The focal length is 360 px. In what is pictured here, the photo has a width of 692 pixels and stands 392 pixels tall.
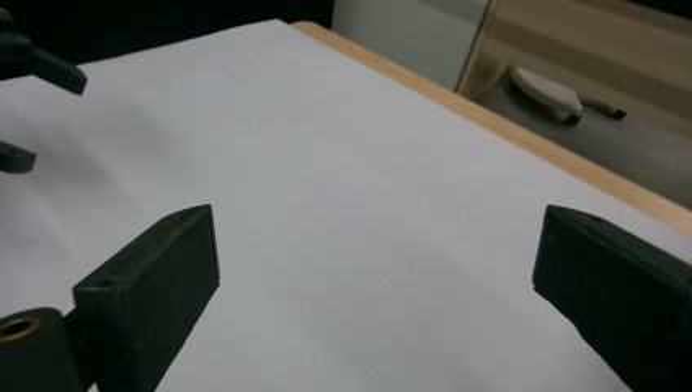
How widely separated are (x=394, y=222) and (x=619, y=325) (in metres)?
0.261

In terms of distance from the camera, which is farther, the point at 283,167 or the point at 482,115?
the point at 482,115

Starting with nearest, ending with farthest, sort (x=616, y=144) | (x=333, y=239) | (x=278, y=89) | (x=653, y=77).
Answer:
1. (x=333, y=239)
2. (x=278, y=89)
3. (x=653, y=77)
4. (x=616, y=144)

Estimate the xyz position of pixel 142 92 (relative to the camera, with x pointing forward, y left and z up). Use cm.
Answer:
(42.7, 24.5, 12.5)

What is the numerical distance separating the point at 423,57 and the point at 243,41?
3.852ft

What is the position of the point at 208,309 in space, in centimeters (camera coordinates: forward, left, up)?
(25.1, 9.8, -8.1)

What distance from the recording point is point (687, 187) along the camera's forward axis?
147.3cm

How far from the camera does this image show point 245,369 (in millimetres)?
227

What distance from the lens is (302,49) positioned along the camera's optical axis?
561 millimetres

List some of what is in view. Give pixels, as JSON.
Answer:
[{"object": "slipper", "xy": [547, 90]}]

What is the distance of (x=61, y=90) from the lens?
16.25 inches

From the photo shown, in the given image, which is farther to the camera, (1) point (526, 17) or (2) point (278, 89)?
(1) point (526, 17)

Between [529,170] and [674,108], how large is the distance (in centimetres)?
110.3

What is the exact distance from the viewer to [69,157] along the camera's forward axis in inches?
13.26

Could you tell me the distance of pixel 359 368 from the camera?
237 millimetres

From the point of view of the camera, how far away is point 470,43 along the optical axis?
1401 millimetres

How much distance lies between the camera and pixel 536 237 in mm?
342

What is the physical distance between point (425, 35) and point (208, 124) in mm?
1345
